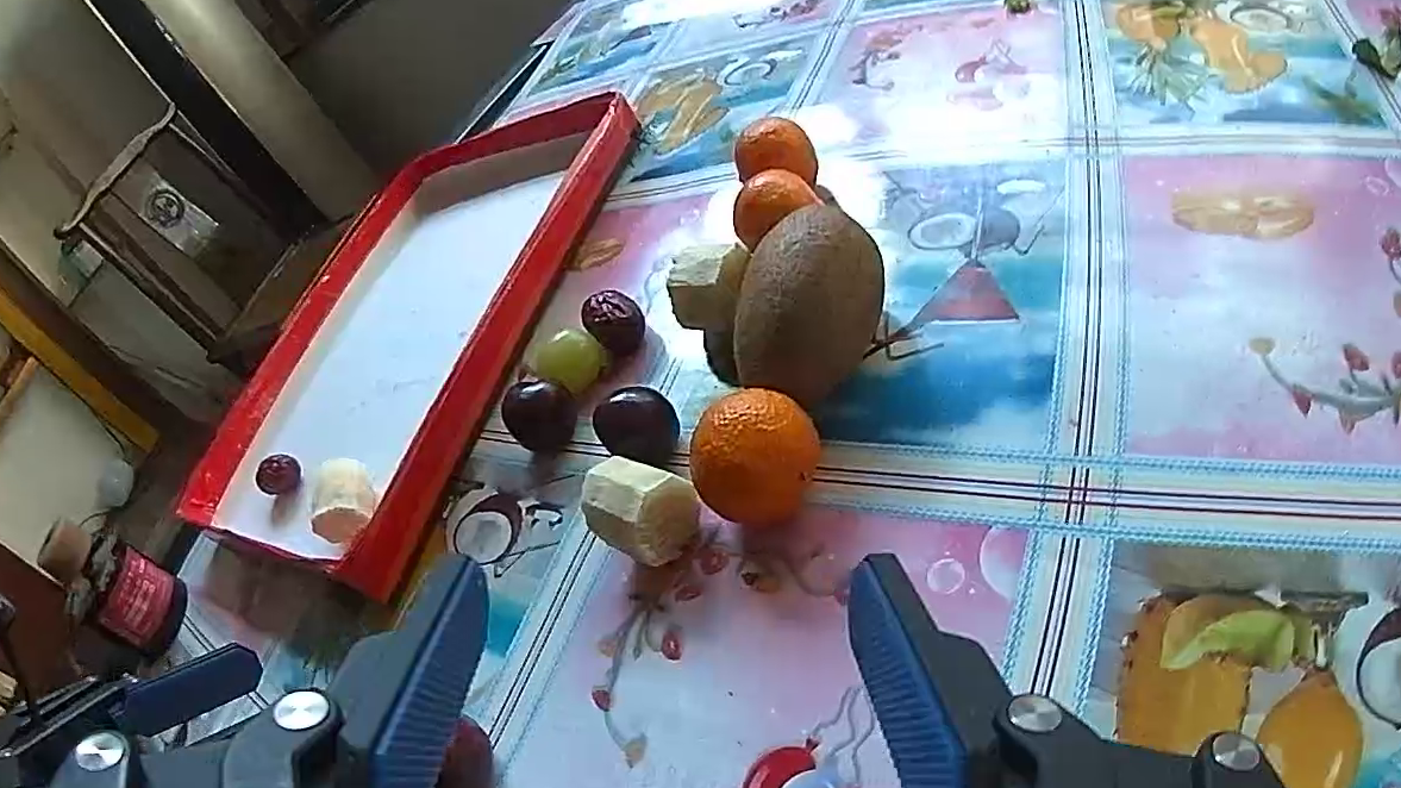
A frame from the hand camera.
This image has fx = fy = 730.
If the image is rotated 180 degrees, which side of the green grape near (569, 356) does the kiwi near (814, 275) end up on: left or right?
Left
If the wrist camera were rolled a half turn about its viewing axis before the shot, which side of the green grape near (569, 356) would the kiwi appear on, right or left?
Left
